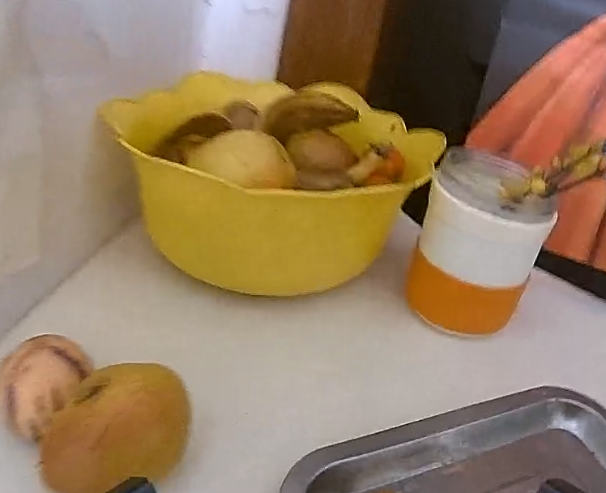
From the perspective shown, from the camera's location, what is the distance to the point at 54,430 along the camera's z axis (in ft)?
0.709

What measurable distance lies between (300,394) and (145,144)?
0.621ft

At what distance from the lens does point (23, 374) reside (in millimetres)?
236

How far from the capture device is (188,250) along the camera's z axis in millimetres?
346

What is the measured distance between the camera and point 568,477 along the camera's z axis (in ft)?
0.897

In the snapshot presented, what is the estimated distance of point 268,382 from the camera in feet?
1.022

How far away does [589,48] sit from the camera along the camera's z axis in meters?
0.592

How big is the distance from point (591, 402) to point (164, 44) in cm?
37.0

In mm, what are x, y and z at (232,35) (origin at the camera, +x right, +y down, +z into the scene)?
(-59, -175, 474)

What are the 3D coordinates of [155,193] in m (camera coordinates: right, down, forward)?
(-0.083, -0.031, 0.332)

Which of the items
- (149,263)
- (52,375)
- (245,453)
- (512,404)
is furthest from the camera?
(149,263)

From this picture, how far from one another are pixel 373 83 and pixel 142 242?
0.226 meters

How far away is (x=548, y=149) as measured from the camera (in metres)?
0.656

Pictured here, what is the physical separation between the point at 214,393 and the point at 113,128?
0.550ft

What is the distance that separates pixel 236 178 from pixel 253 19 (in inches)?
8.57

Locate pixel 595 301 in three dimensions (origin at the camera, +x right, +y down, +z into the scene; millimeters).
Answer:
(242, 40, 458)

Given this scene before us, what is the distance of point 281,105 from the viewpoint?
38.6cm

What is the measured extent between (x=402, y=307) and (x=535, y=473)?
0.485 ft

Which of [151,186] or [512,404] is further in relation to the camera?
[151,186]

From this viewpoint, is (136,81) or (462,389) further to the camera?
(136,81)

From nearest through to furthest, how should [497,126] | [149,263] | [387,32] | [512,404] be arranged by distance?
[512,404], [149,263], [387,32], [497,126]

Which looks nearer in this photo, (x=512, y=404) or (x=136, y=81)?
(x=512, y=404)

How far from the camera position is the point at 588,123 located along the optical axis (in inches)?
24.80
